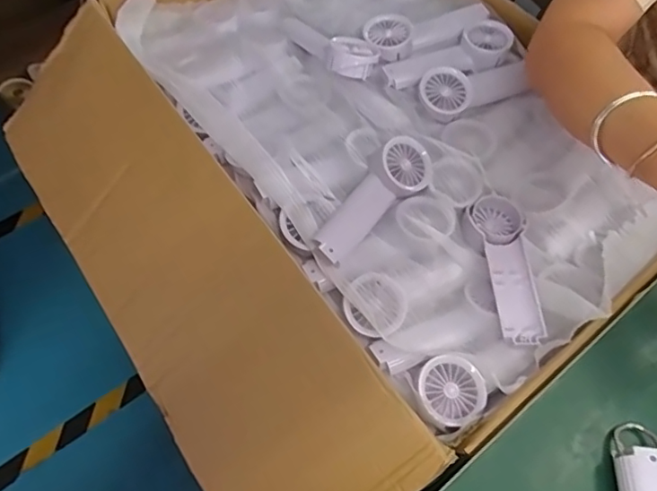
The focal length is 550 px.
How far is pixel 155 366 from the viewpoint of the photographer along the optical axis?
22.13 inches

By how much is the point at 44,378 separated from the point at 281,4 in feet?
2.92

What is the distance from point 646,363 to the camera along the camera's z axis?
0.45 metres

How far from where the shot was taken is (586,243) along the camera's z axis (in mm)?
594

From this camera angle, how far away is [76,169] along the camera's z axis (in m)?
0.64

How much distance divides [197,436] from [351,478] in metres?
0.17

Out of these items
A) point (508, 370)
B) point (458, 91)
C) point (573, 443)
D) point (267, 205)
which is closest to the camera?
point (573, 443)

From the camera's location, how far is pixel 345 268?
557mm

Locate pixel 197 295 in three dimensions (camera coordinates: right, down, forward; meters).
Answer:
(-0.132, 0.050, 0.553)

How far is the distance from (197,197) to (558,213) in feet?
1.27

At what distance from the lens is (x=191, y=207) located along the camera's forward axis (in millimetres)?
572

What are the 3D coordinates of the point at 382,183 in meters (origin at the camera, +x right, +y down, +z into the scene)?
(0.059, -0.068, 0.600)

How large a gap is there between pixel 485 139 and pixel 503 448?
37.7 cm

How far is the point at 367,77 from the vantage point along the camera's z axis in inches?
26.39

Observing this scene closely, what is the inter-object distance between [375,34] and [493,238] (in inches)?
12.52

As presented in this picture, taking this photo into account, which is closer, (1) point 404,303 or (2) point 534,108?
(1) point 404,303

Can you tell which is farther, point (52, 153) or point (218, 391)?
point (52, 153)

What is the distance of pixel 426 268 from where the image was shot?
566 millimetres

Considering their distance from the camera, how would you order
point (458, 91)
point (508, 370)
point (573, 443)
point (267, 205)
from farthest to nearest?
point (458, 91) → point (267, 205) → point (508, 370) → point (573, 443)

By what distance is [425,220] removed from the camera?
0.59 meters

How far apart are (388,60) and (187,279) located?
36.9cm

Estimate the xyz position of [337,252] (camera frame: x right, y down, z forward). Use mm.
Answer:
(9, 7, 555)

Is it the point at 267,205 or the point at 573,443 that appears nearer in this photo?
the point at 573,443
